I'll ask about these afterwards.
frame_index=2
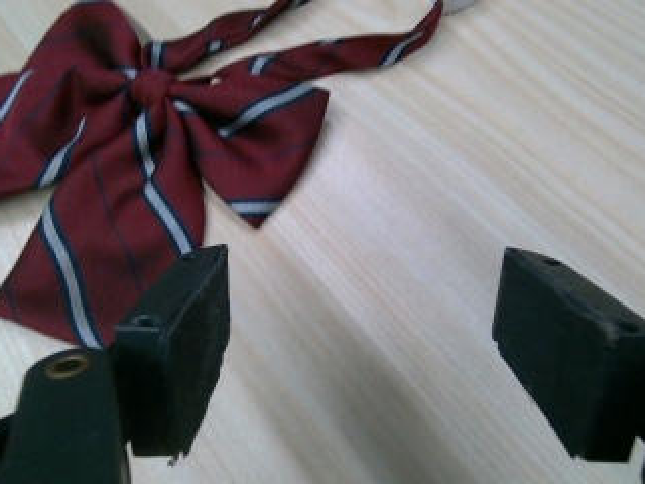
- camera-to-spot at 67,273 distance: 14.8 cm
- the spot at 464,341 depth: 14.0 cm
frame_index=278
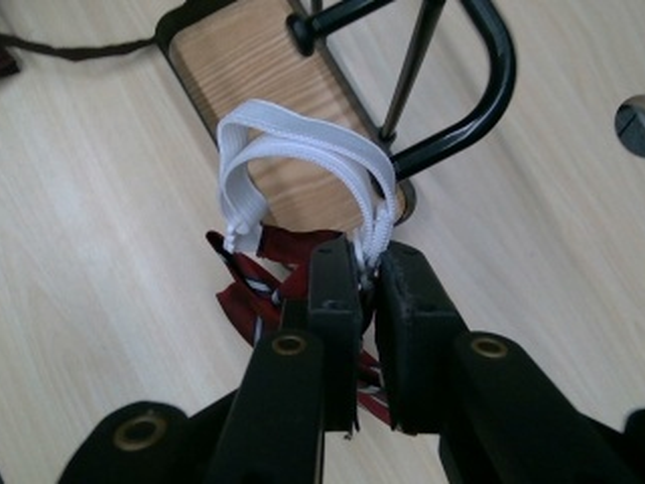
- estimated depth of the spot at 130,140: 30.8 cm
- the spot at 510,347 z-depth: 7.0 cm
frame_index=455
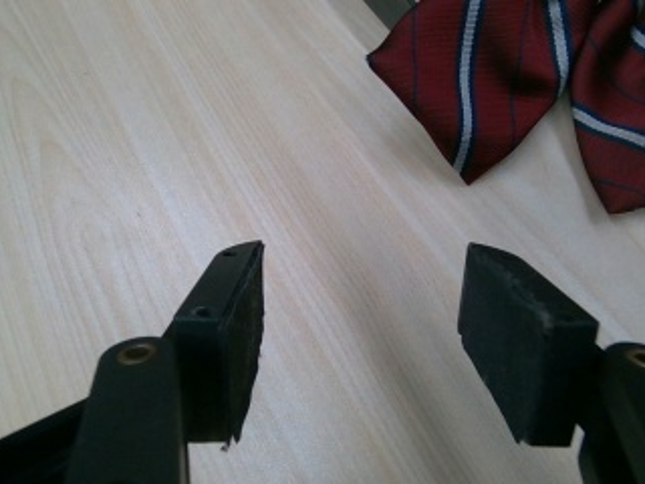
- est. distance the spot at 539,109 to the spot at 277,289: 11.8 cm
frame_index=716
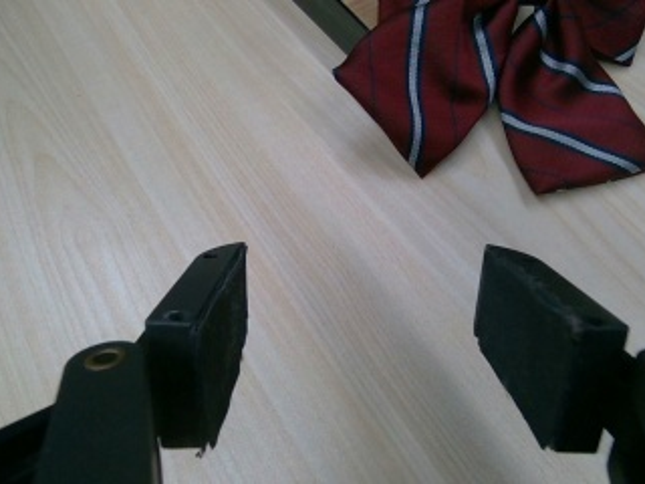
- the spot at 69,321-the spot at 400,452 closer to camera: the spot at 400,452
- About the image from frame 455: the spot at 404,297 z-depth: 16.3 cm
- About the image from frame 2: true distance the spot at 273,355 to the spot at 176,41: 13.4 cm
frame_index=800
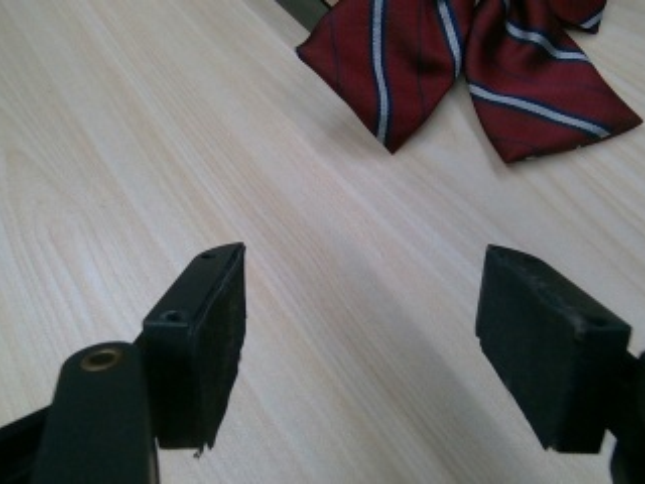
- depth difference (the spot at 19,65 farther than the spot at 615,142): 4.9 cm
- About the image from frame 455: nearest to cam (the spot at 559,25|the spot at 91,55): the spot at 559,25
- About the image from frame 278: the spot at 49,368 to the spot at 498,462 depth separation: 23.8 cm
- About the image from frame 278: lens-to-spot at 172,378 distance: 29.5 cm
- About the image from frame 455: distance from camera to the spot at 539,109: 15.9 cm
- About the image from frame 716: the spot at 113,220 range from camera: 20.5 cm
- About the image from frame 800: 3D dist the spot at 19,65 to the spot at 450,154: 23.7 cm
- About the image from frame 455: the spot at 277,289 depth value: 17.1 cm
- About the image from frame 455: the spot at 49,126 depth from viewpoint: 20.5 cm
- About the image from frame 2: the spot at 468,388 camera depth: 13.5 cm
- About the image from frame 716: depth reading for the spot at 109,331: 18.7 cm
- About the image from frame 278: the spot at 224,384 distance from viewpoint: 29.6 cm
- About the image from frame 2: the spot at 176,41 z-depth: 18.0 cm
